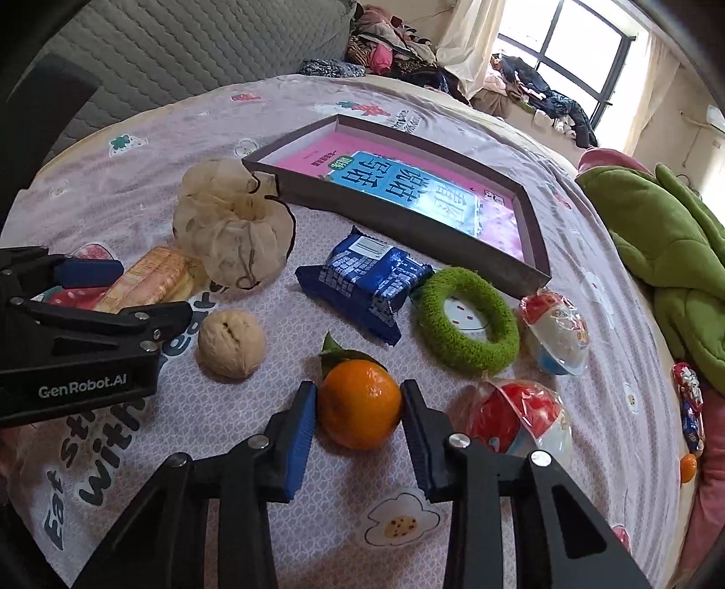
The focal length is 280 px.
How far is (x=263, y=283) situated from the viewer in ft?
0.54

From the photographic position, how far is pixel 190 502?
5.0cm

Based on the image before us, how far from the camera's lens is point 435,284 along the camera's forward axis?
167mm

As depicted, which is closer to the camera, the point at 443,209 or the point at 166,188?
the point at 166,188

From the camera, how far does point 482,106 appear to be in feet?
5.74

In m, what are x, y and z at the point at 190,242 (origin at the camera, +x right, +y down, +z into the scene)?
(-0.100, -0.044, 0.138)

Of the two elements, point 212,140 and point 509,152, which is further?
point 509,152

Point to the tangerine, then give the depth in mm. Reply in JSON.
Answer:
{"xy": [359, 410], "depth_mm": 99}

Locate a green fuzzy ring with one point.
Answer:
[466, 321]

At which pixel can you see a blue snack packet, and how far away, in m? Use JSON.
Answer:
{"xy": [365, 283], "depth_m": 0.145}

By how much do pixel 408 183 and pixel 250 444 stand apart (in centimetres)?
30.5

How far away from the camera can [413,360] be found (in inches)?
5.91

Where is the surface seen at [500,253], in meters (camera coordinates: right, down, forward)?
(0.113, -0.051, 0.200)

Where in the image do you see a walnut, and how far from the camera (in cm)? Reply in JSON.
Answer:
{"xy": [231, 343], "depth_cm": 11.0}

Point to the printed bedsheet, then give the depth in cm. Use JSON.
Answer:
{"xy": [430, 549], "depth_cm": 9.1}

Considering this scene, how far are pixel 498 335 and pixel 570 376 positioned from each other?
0.274ft

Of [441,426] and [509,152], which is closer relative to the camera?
[441,426]

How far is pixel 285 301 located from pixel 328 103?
0.54 m

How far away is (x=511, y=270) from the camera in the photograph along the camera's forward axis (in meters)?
0.21

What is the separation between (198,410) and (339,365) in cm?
7.0

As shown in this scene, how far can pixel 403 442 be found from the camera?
0.12 m

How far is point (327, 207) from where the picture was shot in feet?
0.73
